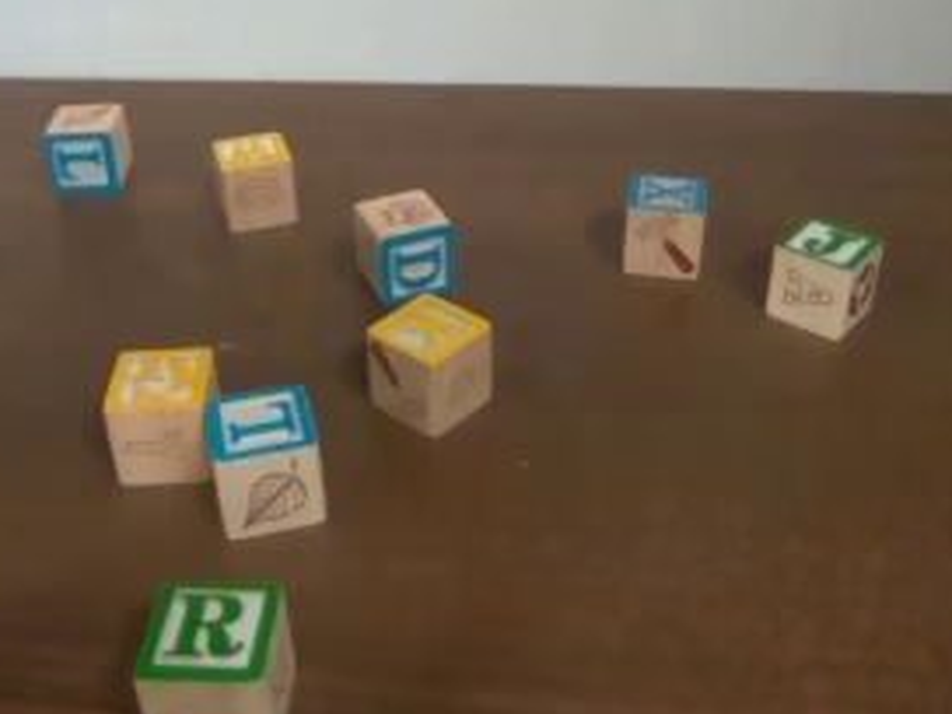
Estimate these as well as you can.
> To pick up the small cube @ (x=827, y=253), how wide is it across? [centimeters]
3.6
